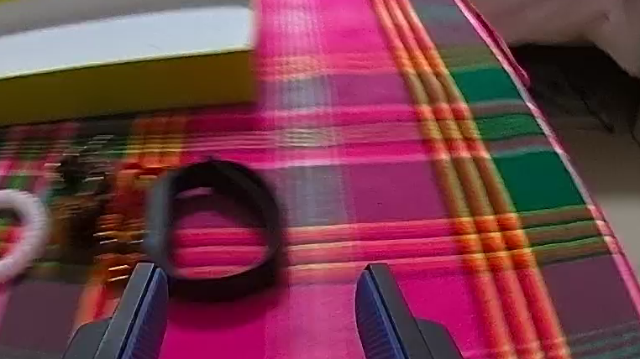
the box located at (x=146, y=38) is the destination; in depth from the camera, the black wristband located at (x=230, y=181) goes farther
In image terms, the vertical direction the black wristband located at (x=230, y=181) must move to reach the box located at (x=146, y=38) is up.
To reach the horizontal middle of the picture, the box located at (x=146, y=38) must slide right.
